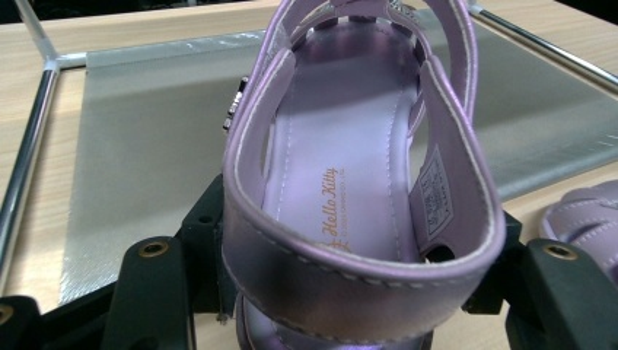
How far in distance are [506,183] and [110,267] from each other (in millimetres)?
231

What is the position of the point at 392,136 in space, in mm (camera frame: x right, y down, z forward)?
(32, -15, 120)

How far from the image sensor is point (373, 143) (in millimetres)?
118

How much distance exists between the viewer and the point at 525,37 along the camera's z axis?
35.5 cm

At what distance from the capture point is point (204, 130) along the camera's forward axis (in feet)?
0.75

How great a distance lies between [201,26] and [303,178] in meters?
0.32

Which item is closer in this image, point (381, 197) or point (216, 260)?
point (216, 260)

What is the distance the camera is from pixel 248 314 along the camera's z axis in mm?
82

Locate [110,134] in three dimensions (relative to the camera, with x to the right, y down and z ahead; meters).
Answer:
(-0.140, -0.028, 0.221)

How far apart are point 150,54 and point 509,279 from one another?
33.0cm

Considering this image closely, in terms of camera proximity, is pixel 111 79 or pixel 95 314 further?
pixel 111 79

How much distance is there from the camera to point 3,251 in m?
0.15

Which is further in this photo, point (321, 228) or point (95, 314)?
point (321, 228)

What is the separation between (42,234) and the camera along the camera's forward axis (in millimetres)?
170

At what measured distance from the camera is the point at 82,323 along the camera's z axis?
0.209 ft

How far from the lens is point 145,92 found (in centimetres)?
25.6

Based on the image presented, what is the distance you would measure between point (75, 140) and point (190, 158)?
0.283ft

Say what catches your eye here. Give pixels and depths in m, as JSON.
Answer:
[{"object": "sandal", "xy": [350, 146], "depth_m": 0.117}]
